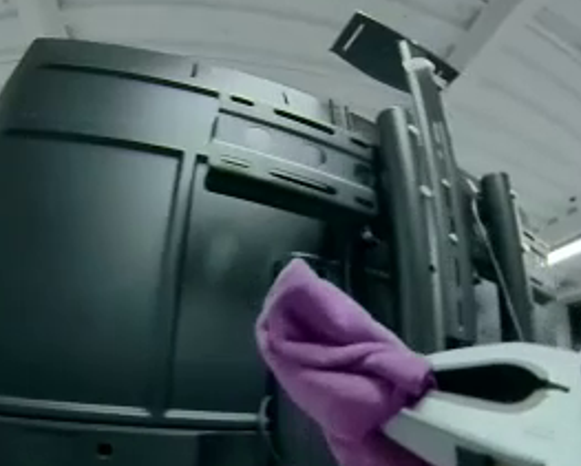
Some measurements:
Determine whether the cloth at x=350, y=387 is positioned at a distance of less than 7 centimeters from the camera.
No

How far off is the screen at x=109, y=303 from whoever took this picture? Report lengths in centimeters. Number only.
30.5

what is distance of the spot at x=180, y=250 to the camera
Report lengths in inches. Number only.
14.4

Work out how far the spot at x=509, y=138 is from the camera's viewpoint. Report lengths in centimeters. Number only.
226.5

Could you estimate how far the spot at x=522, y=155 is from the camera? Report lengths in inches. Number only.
94.1

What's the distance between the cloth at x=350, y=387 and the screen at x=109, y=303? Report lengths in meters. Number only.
0.262

